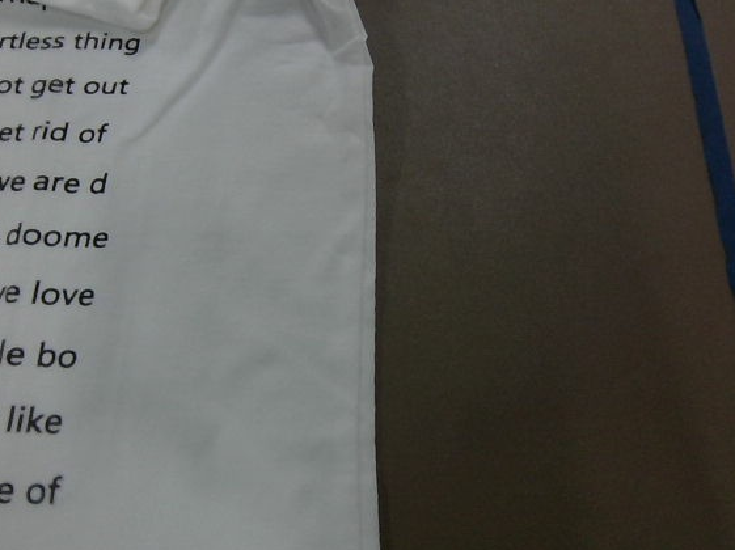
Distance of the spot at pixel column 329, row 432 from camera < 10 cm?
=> no
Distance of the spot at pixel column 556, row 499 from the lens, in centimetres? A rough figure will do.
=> 20 cm
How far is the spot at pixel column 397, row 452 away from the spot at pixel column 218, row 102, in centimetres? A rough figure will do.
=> 15 cm
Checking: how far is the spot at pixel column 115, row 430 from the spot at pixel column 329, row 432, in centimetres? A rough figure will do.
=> 7 cm
